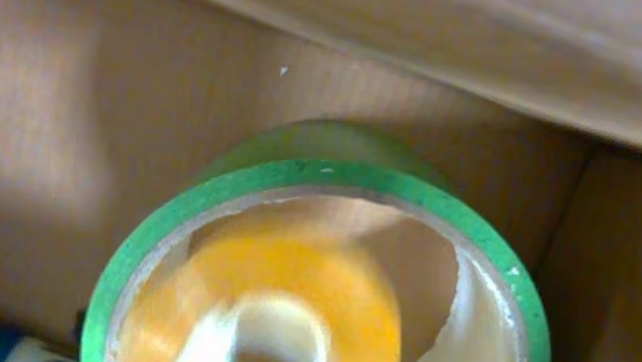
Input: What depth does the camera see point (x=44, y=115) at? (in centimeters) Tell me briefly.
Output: 13.7 centimetres, roughly.
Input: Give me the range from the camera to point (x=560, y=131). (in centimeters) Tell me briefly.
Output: Close to 13.5 centimetres.
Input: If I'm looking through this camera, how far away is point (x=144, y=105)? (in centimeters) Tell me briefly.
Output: Roughly 13.6 centimetres from the viewpoint.
